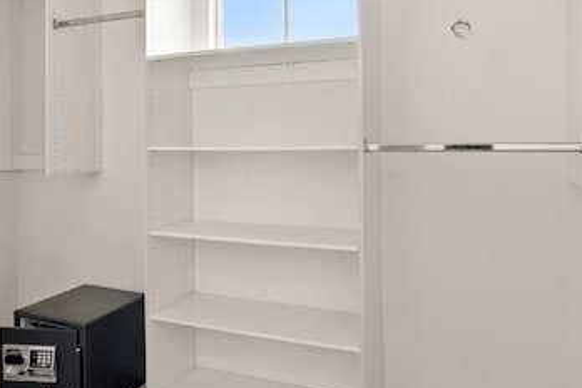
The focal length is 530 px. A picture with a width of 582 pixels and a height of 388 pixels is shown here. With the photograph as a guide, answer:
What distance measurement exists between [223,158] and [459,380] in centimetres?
142

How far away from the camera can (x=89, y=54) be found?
2.78 m

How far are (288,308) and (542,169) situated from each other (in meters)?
1.22

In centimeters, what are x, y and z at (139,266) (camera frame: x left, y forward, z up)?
(82, 286, -39)

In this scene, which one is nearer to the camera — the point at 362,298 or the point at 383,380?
the point at 362,298

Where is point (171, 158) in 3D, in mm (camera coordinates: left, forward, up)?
(568, 2483, 174)

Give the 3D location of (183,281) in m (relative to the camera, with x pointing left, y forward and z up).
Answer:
(0.53, 2.61, -0.42)

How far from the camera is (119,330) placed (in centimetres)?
256

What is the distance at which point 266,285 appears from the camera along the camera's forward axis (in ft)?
8.41

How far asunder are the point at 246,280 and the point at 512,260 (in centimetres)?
118

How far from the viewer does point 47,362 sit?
237 cm

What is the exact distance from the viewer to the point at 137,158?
9.19ft

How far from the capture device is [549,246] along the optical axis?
2.12m

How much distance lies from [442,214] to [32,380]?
194 cm

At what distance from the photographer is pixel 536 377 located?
2.18 meters

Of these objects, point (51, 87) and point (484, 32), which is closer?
point (484, 32)

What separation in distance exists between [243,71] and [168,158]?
1.78ft

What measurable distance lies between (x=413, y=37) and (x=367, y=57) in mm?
354

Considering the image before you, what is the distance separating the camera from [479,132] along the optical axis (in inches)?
85.3

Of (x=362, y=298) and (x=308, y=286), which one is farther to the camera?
(x=308, y=286)

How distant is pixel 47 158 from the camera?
257 centimetres
